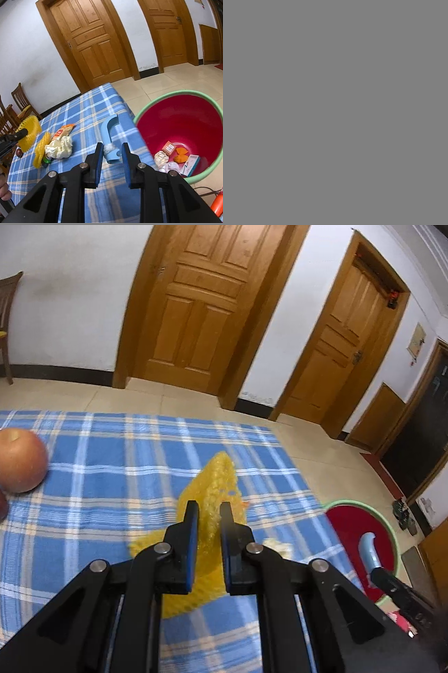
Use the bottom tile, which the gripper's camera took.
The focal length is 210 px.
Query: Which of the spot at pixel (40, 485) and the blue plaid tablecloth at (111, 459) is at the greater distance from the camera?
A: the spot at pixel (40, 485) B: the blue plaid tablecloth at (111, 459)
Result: B: the blue plaid tablecloth at (111, 459)
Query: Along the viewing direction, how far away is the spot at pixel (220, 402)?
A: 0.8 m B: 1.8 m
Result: B: 1.8 m
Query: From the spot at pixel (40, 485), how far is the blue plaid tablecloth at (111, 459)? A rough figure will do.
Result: 0.1 m
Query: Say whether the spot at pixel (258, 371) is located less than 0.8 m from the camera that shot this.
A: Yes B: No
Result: B: No
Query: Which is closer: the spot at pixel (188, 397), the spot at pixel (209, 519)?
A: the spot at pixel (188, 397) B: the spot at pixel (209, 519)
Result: B: the spot at pixel (209, 519)
